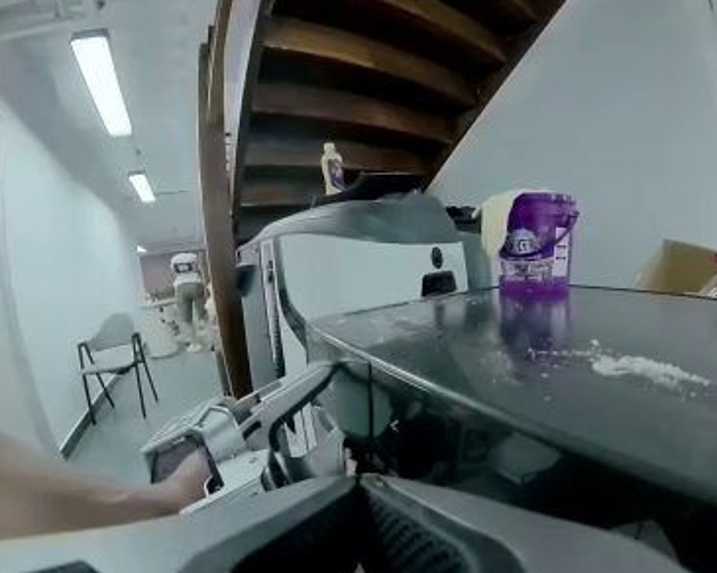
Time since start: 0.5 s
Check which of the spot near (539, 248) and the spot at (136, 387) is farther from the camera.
The spot at (136, 387) is farther.
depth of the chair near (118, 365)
The chair near (118, 365) sits about 1.75 metres away.
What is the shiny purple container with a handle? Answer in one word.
Bucket
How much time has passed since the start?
0.5 seconds
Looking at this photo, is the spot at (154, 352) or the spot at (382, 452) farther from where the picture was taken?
The spot at (154, 352) is further.
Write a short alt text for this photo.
A dark glossy surface with white crumbs and a purple tub, near a wooden staircase and a hallway.
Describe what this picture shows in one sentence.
A wide-angle view of an indoor space shows a glossy dark surface with white bits scattered on it, a purple tub, a white and grey machine under wooden stairs, and a hallway with a chair and a person in the background.
